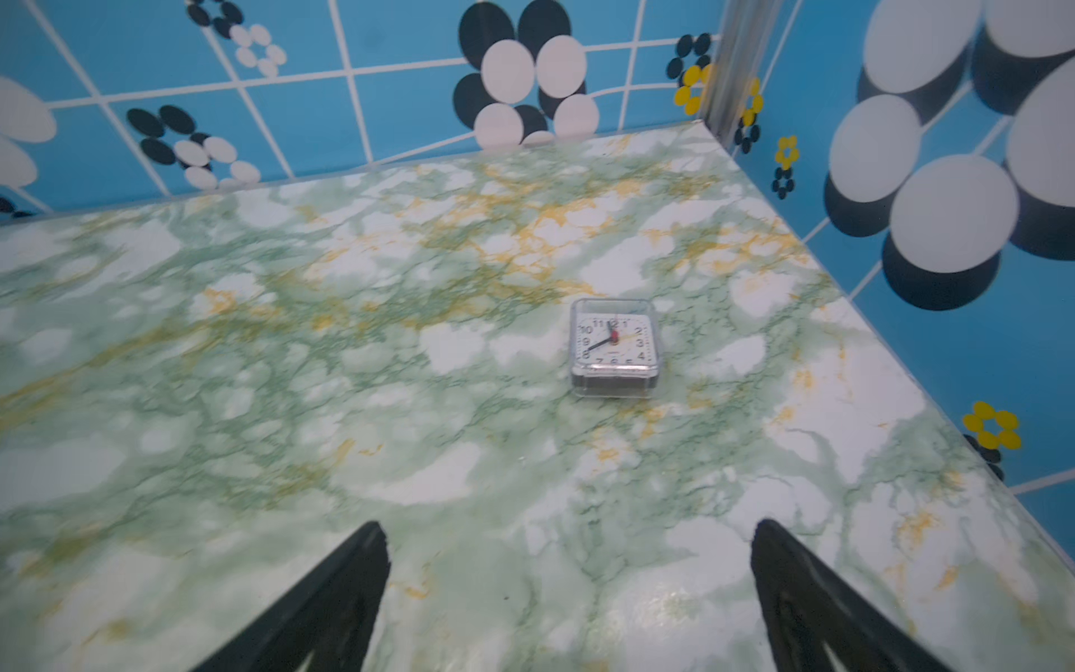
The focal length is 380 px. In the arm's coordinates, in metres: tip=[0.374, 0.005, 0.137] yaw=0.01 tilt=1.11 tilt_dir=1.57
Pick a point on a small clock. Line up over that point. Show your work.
Small clock: pixel (615, 347)
Spot straight below the gripper: (551, 583)
Gap right in the image ≈ 0.040 m
Gap up in the image ≈ 0.117 m
Image right, in the arm's axes = (cos(yaw), sin(yaw)) = (cos(0.01), sin(0.01)) = (1.000, 0.010)
Image up, in the arm's axes = (-sin(yaw), cos(yaw)) = (-0.010, 1.000)
Move = gap right × image right + gap up × image up = 0.040 × (1.000, 0.010) + 0.117 × (-0.010, 1.000) = (0.039, 0.117) m
New position = tip + move = (0.374, 0.005) + (0.039, 0.117) = (0.413, 0.122) m
Distance to move = √(0.039² + 0.117²) = 0.123 m
Lined up to begin with (within 0.02 m)? 0.123 ≥ 0.02, so no
